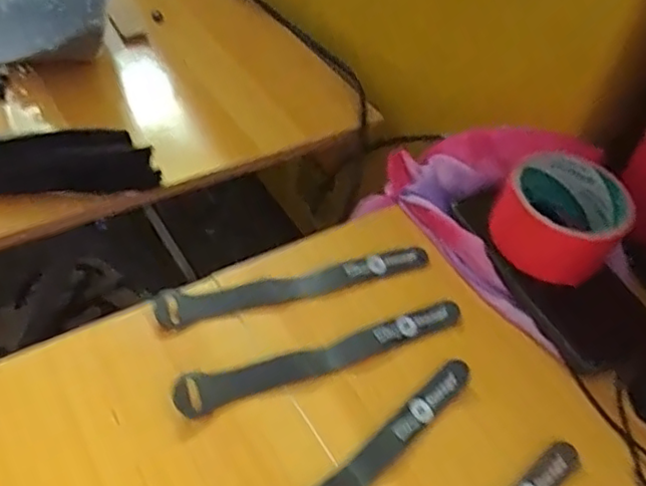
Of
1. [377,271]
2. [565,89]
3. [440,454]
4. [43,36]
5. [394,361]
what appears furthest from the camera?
[565,89]

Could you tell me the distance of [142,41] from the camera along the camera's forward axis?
75.0 centimetres

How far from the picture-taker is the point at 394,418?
0.377 m

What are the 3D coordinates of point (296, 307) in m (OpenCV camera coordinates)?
(-0.018, 0.044, 0.430)

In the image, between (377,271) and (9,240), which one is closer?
(377,271)

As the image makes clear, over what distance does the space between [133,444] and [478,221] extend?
0.302m

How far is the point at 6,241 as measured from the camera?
1.716ft

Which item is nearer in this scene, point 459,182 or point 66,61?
point 459,182

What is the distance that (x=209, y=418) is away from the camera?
1.209ft

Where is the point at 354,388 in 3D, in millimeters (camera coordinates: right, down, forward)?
(20, 90, 395)

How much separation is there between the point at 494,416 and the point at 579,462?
0.174ft

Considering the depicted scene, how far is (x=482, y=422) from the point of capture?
0.383m

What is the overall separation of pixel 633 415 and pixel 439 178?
0.717 feet

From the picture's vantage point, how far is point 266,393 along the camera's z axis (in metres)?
0.385

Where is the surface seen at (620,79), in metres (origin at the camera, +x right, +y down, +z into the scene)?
(0.336, -0.184, 0.718)

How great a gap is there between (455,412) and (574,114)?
0.492m

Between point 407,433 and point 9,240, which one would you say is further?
point 9,240

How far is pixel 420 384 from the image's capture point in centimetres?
39.7

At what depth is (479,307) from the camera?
17.62 inches

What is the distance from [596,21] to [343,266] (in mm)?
448

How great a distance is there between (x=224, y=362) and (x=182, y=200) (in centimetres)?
57.6

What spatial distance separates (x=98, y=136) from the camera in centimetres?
52.4

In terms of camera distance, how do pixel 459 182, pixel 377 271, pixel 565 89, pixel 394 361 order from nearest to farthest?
1. pixel 394 361
2. pixel 377 271
3. pixel 459 182
4. pixel 565 89
